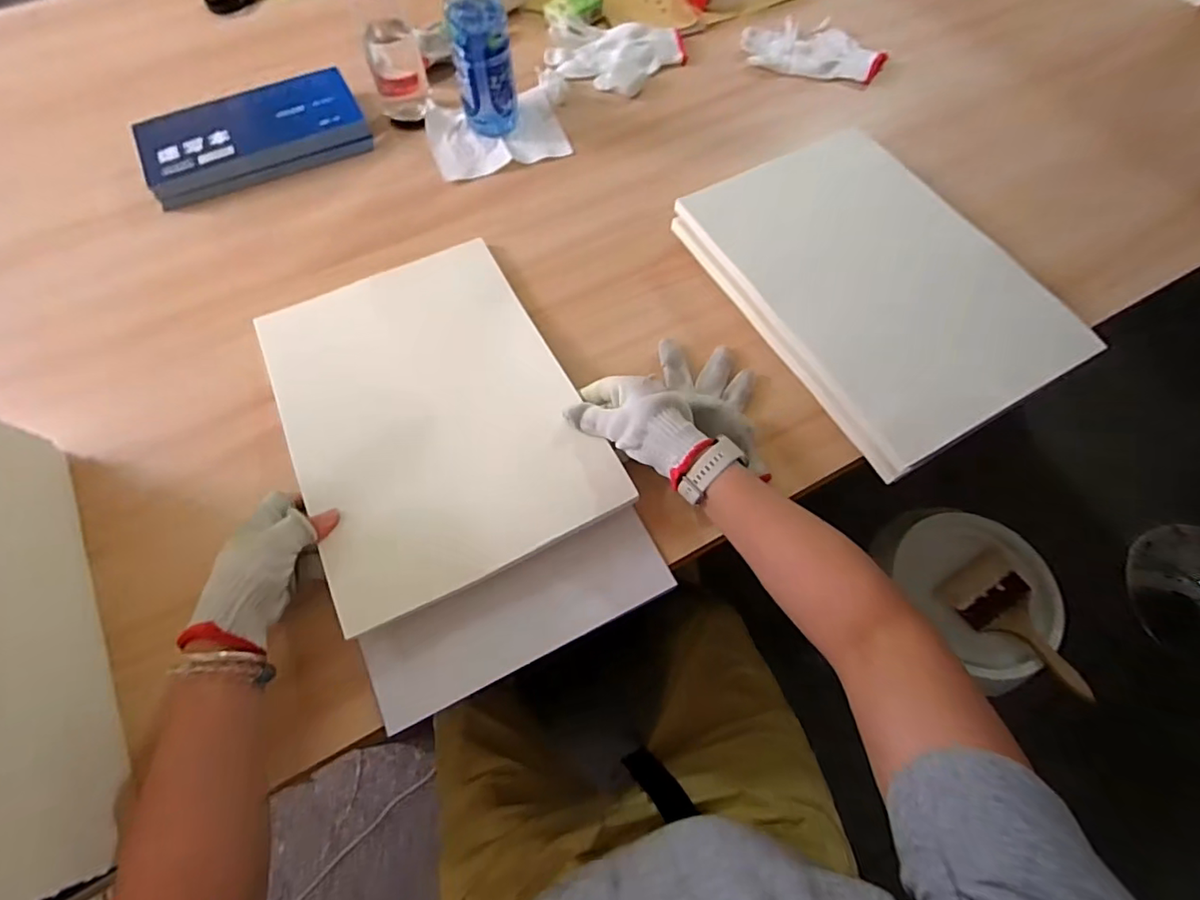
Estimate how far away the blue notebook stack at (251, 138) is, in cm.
70.1
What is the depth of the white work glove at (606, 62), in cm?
80.0
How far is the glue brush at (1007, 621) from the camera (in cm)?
80.1
